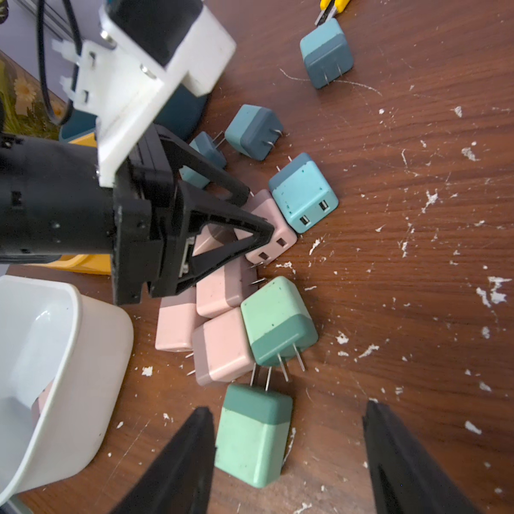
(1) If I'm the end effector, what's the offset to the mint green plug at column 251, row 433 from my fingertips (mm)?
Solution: Left 18 mm, down 82 mm, forward 51 mm
